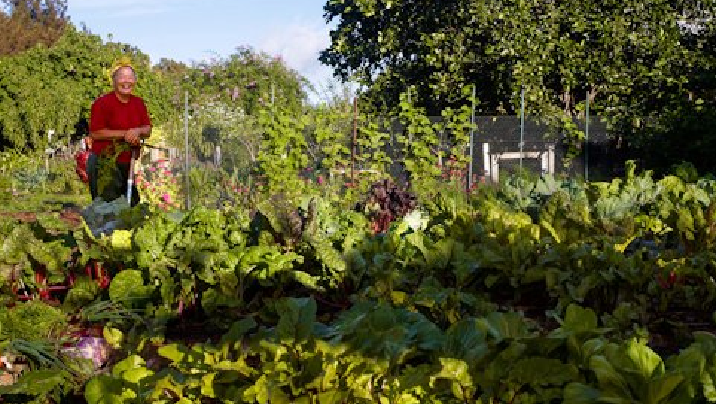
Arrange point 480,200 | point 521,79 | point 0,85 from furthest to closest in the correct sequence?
1. point 0,85
2. point 521,79
3. point 480,200

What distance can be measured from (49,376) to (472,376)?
1.65 metres

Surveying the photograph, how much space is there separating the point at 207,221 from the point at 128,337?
2.88ft

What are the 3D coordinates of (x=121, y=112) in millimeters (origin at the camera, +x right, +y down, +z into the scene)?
(-1971, -744, 7331)

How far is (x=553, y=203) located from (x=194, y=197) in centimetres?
703

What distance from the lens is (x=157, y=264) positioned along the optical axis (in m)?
4.41

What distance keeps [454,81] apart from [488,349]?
14.8m

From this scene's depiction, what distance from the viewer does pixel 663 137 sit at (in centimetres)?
1406

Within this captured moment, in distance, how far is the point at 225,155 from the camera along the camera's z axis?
13.7 meters

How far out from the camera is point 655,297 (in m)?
4.37

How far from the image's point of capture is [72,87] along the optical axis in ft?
97.4

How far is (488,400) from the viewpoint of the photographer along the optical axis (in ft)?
8.65

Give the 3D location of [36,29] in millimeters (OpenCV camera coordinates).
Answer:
(-18676, -10028, 50990)

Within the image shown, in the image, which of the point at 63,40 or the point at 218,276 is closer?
the point at 218,276

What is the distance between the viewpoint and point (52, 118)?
2150 centimetres

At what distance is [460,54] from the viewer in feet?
55.1

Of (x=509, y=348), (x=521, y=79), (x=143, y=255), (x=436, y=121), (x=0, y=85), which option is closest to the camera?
(x=509, y=348)

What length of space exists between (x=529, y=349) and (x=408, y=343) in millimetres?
377

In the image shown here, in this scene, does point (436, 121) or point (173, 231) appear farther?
point (436, 121)

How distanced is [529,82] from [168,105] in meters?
18.1

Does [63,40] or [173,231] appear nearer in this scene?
[173,231]

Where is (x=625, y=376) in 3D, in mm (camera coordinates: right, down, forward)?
(707, 459, 2349)

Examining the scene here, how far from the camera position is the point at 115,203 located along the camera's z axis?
546 centimetres
